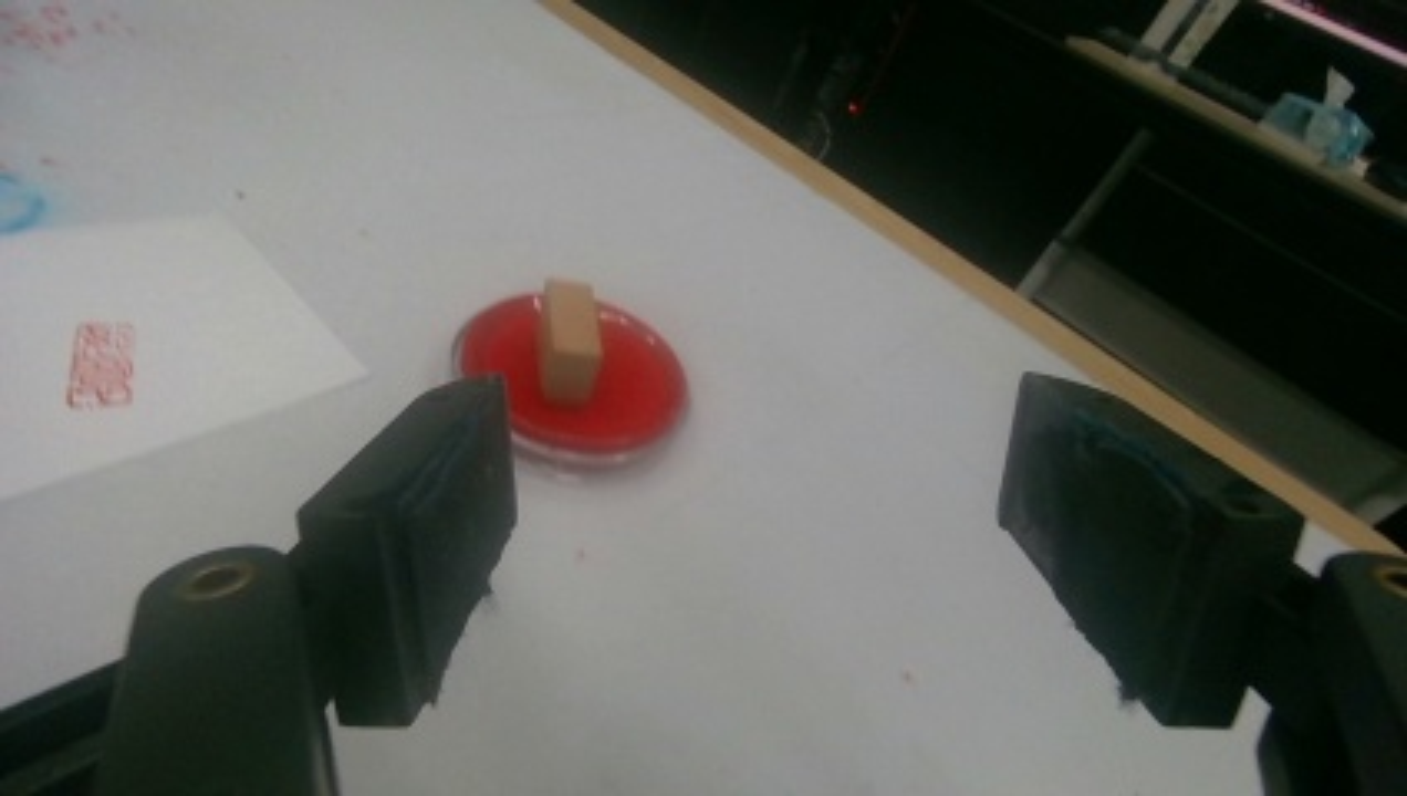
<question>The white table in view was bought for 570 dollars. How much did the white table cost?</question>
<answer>570 dollars</answer>
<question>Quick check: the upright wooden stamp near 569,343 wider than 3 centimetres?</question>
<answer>no</answer>
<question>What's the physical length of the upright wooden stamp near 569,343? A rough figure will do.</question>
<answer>It comes to about 4 centimetres.</answer>
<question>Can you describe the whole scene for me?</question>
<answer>A dark two-fingered gripper reaches over a white table with a light wooden edge. On the table, a small wooden block stands on a round red pad, and to the left lies a sheet of white paper with a red rectangular print. Beyond the table, the background is mostly dark, with a shelf at the upper right.</answer>
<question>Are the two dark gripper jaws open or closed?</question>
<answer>Open, wide apart</answer>
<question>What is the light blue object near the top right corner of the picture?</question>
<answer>It looks like a tissue box with a white tissue sticking out of the top.</answer>
